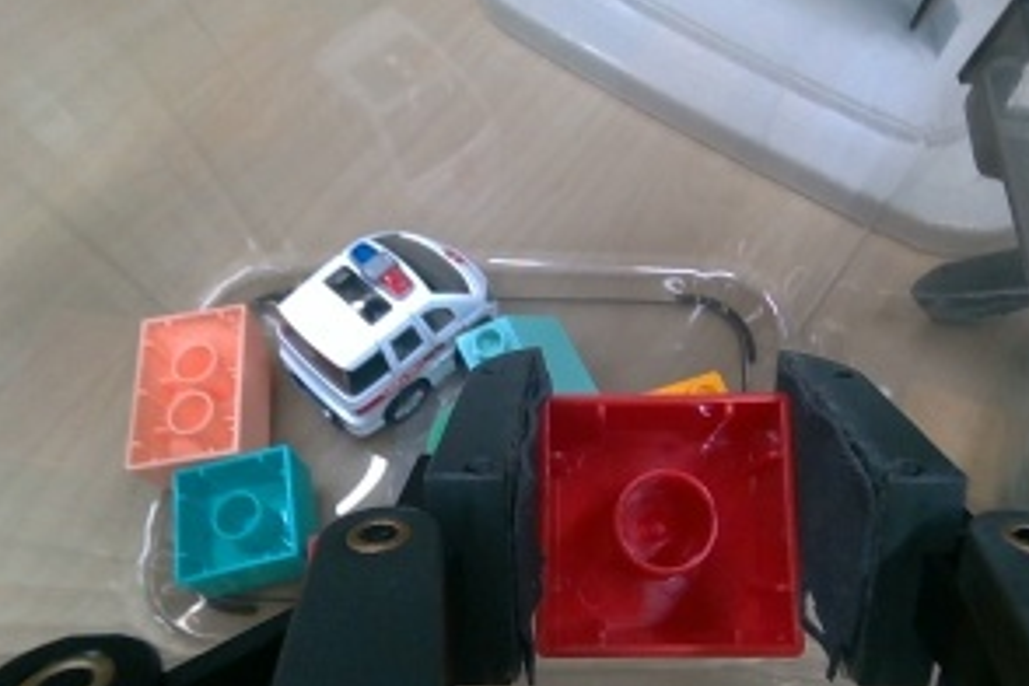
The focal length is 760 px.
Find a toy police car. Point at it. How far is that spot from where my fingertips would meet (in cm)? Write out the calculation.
Where the fingertips would meet: pixel (659, 428), depth ≈ 11.4 cm
Toy police car: pixel (379, 309), depth ≈ 20.7 cm
Forward = object depth - fingertip depth = 20.7 - 11.4 = 9.3 cm
Right of the fingertips ≈ -6.8 cm
Down from the fingertips ≈ -2.6 cm
Total distance = √(forward² + right² + down²) = √(9.3² + (-6.8)² + (-2.6)²) = 11.8 cm
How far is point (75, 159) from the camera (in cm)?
27.8
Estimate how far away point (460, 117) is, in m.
0.287
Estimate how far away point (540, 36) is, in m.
0.301
